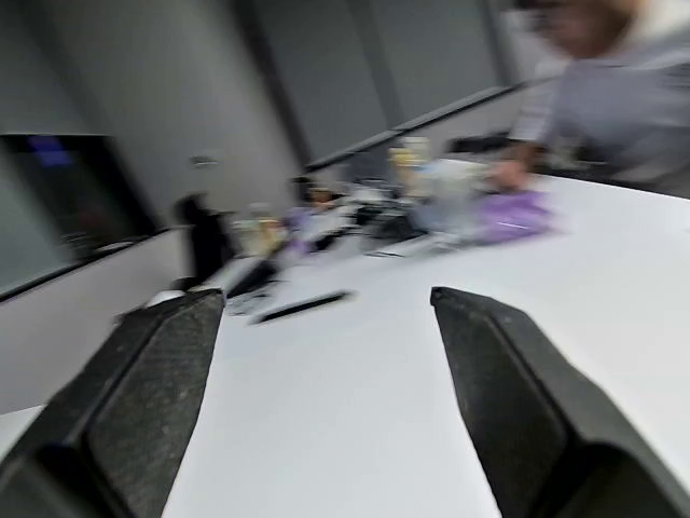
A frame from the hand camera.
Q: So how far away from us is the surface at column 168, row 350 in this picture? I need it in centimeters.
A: 7.1 centimeters
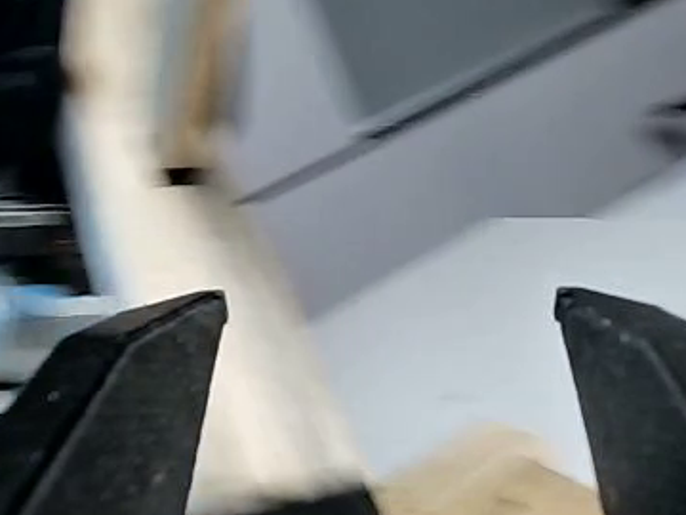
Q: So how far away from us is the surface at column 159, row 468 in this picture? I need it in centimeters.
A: 7.9 centimeters
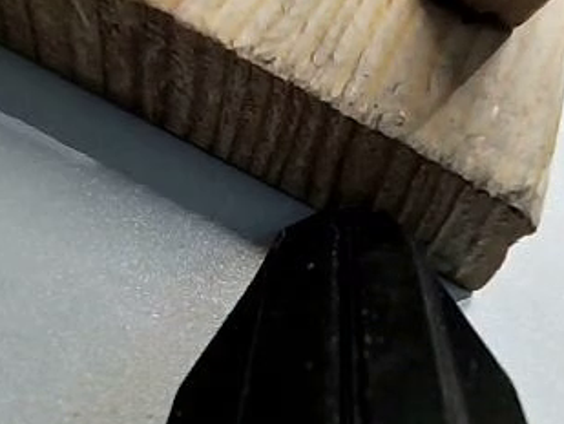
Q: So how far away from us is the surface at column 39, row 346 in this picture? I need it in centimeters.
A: 8.2 centimeters
